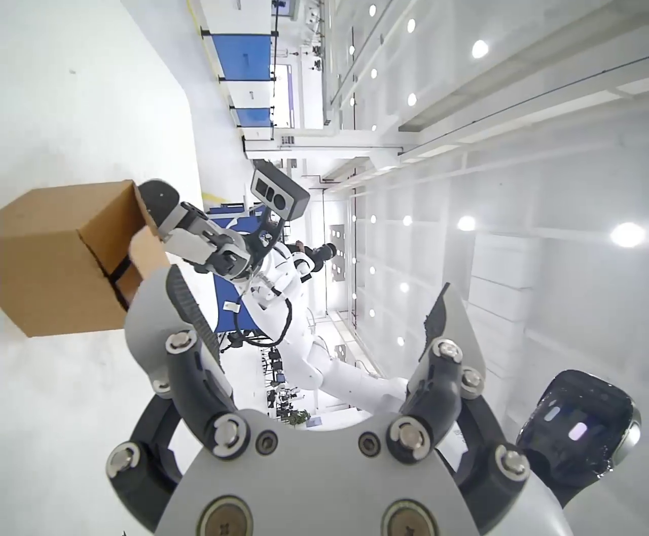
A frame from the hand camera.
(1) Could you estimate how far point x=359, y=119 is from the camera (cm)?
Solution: 583
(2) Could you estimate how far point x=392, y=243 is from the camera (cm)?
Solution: 573
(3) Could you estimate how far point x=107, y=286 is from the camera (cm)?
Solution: 14
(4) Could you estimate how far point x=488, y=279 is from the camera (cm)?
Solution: 394
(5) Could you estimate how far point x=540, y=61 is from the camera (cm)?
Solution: 264
